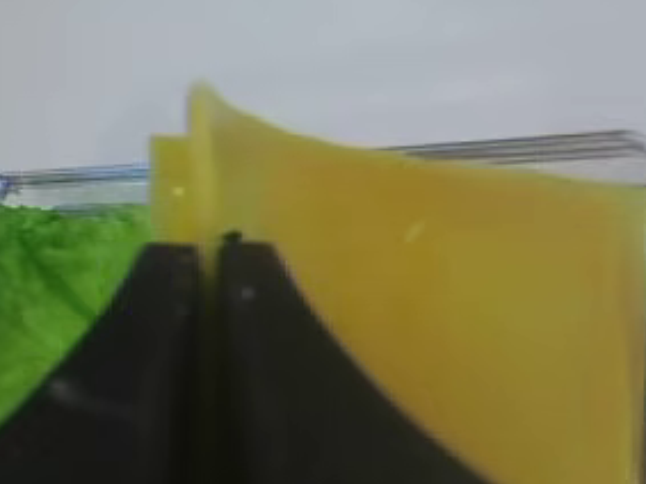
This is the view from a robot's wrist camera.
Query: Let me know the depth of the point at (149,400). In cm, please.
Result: Depth: 8.5 centimetres.
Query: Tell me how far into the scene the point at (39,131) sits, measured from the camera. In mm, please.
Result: It's roughly 426 millimetres from the lens.
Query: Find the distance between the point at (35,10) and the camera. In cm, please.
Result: Looks like 45.5 centimetres.
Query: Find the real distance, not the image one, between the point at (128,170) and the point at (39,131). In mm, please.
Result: About 164 millimetres, straight-line.
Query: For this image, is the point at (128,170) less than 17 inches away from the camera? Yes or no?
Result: yes
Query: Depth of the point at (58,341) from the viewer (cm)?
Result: Maybe 29.6 centimetres.
